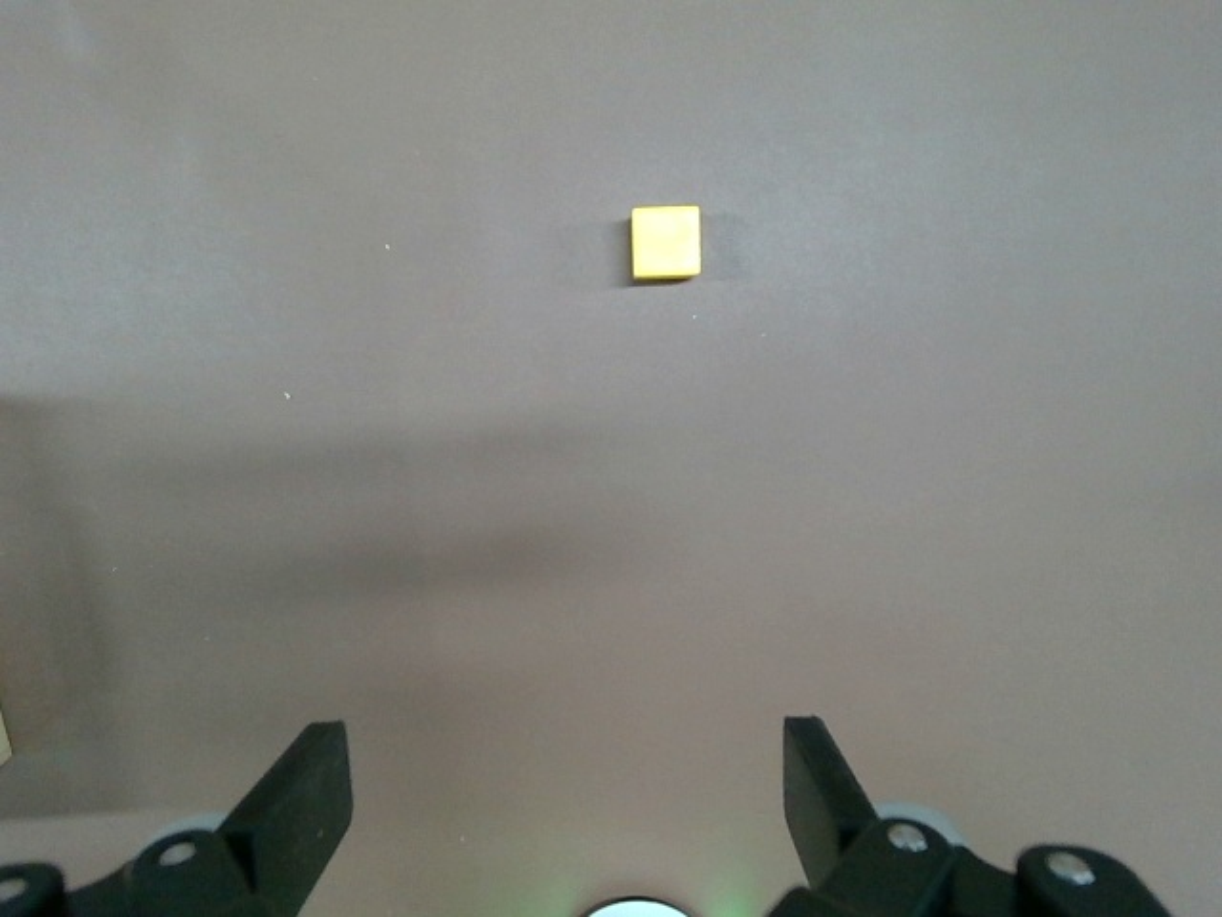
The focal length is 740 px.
Would a 8 centimeters slot accommodate the yellow block at (663,230) widthwise? Yes or no? Answer: Yes
depth from camera for the yellow block at (663,230)
(in centimetres) No need to be exact. Leave out the unit. Answer: 55
